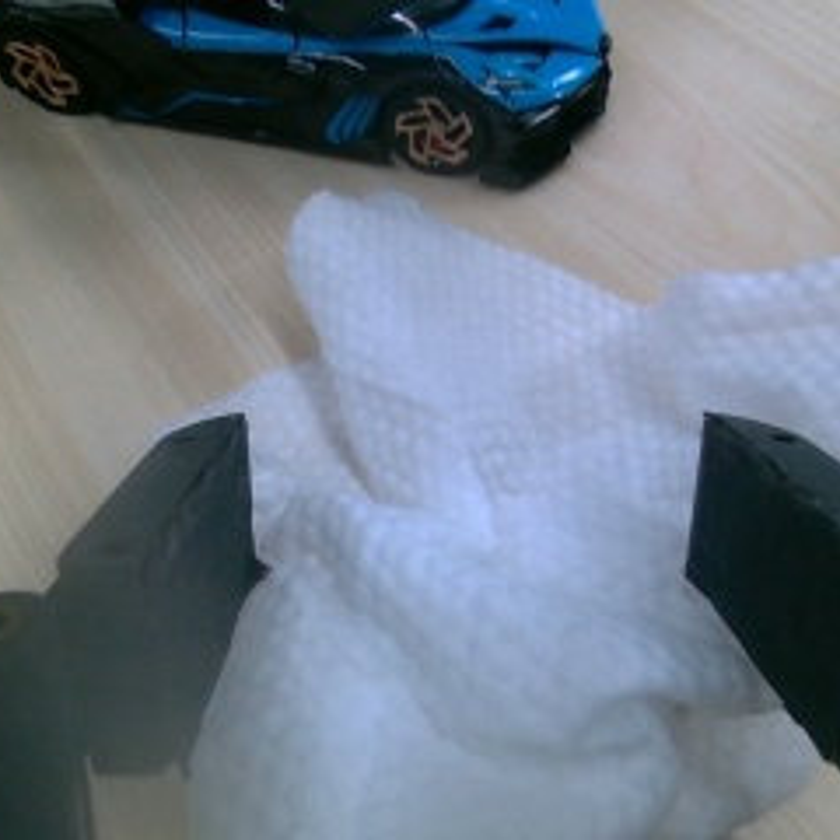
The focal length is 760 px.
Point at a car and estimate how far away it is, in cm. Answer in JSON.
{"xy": [299, 54], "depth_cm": 15.2}
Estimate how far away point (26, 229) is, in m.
0.16
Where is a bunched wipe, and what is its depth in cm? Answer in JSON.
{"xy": [579, 351], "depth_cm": 12.8}
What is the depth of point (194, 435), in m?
0.09
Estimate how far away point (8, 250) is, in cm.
15.8
